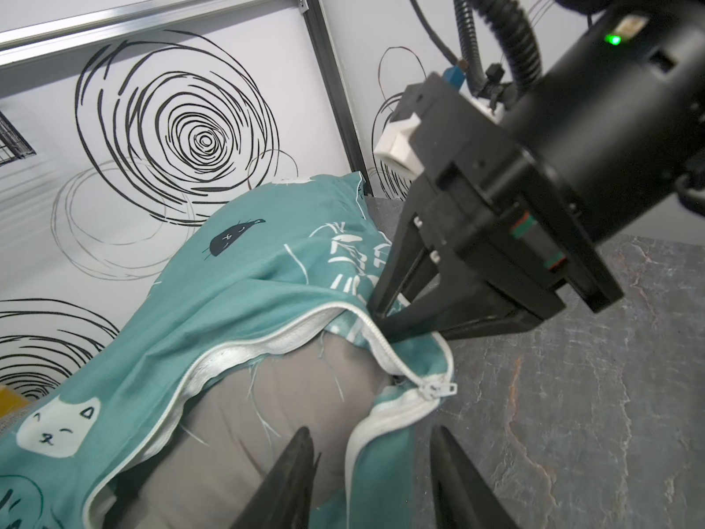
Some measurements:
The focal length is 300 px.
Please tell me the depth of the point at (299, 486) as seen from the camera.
approx. 7.6cm
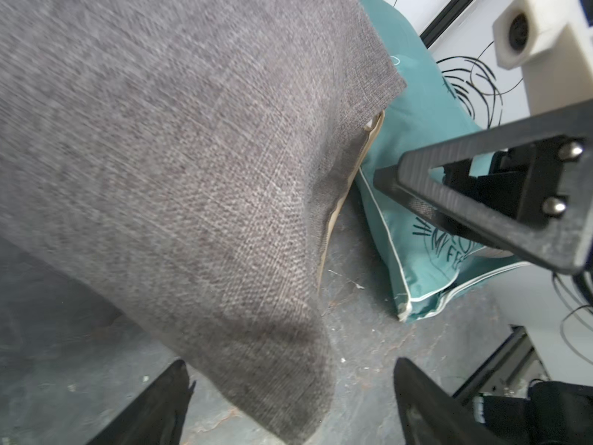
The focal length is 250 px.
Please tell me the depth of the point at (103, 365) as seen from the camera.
approx. 19.6cm
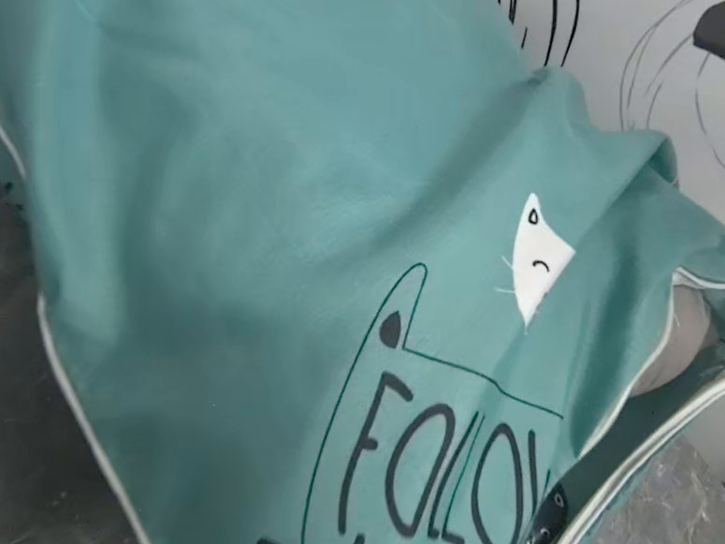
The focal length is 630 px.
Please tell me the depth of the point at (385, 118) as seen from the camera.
approx. 23.8cm
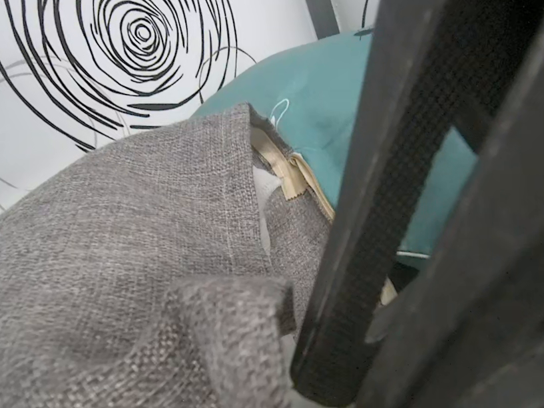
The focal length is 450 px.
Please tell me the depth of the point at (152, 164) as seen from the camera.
approx. 20.0cm
